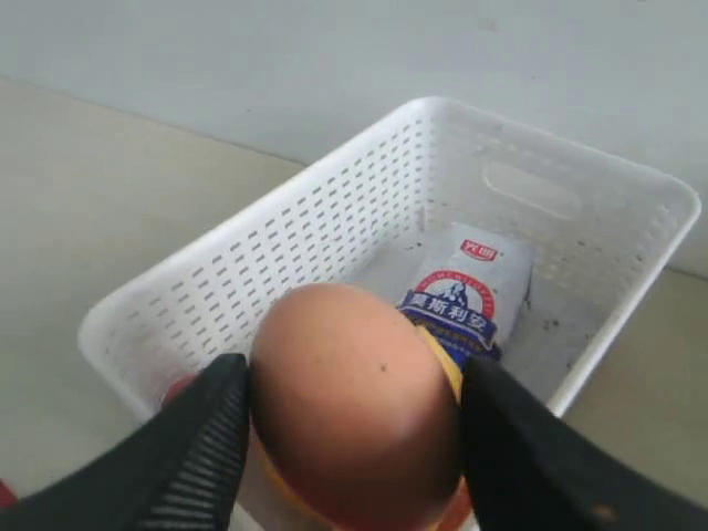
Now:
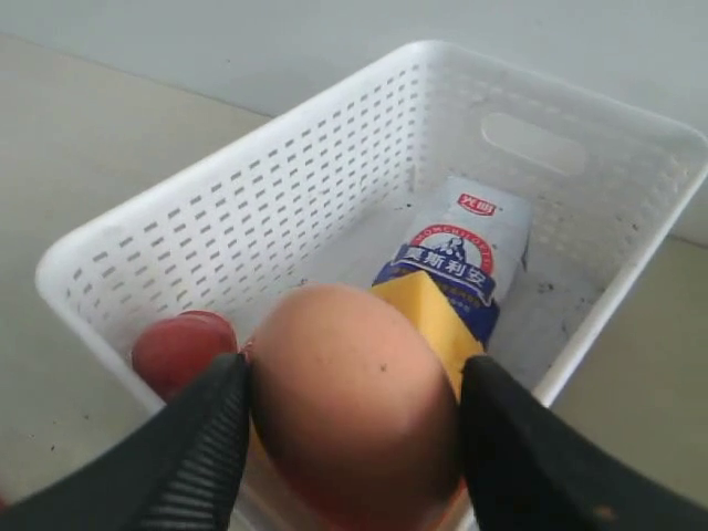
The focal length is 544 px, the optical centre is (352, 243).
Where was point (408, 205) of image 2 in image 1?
[419, 244]
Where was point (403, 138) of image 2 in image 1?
[410, 184]
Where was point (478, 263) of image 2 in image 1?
[479, 308]
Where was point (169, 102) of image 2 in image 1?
[195, 150]
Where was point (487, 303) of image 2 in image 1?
[488, 347]
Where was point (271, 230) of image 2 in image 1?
[288, 277]
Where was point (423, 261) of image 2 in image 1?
[427, 307]
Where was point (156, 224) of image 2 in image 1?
[182, 283]
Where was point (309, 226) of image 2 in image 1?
[323, 270]
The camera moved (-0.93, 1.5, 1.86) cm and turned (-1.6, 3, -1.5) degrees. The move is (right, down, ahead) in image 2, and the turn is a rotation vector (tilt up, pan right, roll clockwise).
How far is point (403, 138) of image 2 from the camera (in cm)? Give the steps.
In image 1: (410, 184)
Lens distortion: small
Corrected for the turn = (410, 184) rotated by (1.6, -3, 1.5) degrees = (383, 170)
Disparity in y = 170 - 138 = 32 px
Pixels from centre = 170 - 243 = -73 px
Depth = (focal length * move down - pixels from centre * move ahead) / disparity = (544 * 1.5 - (-73) * 1.86) / 32 = (816 - (-135.78)) / 32 = 951.78 / 32 = 29.7 cm
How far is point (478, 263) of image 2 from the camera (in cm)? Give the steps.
In image 1: (479, 308)
Lens distortion: small
Corrected for the turn = (479, 308) rotated by (1.6, -3, 1.5) degrees = (447, 295)
Disparity in y = 295 - 263 = 32 px
Pixels from centre = 295 - 243 = 52 px
Depth = (focal length * move down - pixels from centre * move ahead) / disparity = (544 * 1.5 - 52 * 1.86) / 32 = (816 - 96.72) / 32 = 719.28 / 32 = 22.5 cm
